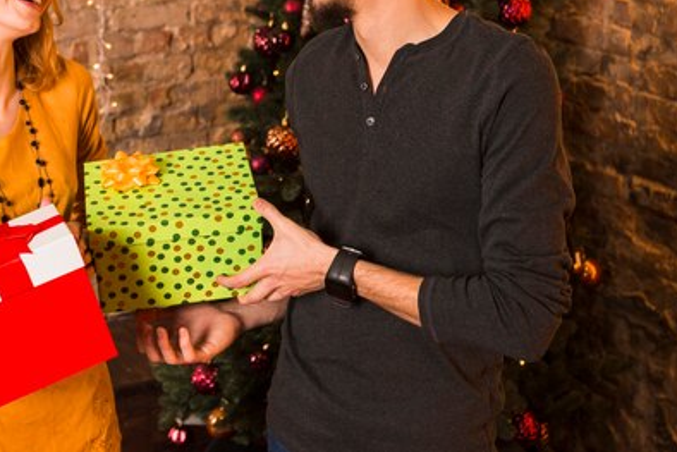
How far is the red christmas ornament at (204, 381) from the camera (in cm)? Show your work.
Endpoints: (206, 364), (206, 394)
Physical size: about 9.2 cm
Apparent size = 394 - 364 = 30 px
Focal length: about 1250 px
Depth = focal length * physical size / apparent size = 1250 * 9.2 / 30 = 383.3 cm
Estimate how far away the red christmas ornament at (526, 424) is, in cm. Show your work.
Endpoints: (528, 411), (528, 441)
Physical size: about 8.8 cm
Apparent size = 441 - 411 = 30 px
Depth = focal length * physical size / apparent size = 1250 * 8.8 / 30 = 366.7 cm
